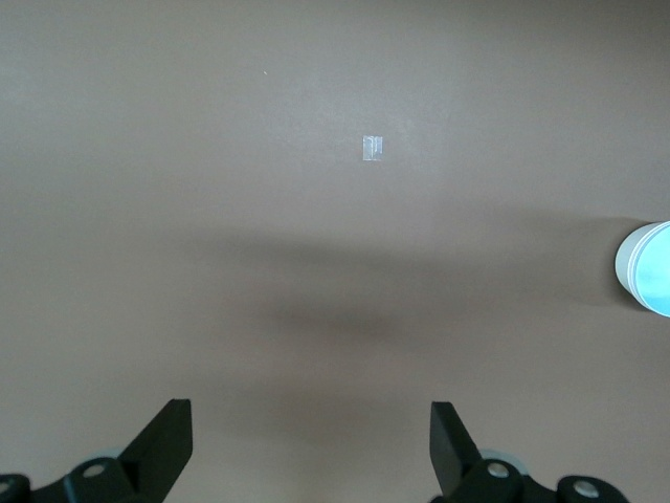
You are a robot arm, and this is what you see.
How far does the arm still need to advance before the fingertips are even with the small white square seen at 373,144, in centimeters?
36.6

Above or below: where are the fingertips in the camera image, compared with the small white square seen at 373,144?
below

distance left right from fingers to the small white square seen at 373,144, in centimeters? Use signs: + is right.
+5.4

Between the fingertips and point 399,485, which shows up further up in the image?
the fingertips

